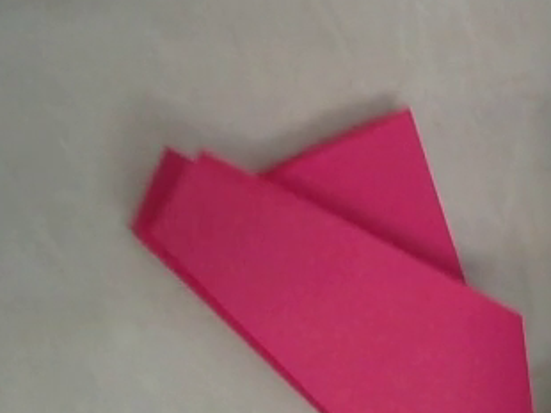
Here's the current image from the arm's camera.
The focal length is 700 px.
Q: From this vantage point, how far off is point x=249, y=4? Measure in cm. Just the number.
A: 16.1
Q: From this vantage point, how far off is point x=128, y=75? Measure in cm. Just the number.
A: 14.8
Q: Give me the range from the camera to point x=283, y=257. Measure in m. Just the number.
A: 0.162
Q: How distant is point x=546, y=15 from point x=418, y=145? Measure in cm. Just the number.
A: 6.8
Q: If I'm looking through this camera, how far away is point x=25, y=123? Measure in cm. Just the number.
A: 14.0
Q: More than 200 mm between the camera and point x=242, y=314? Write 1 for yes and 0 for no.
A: 0
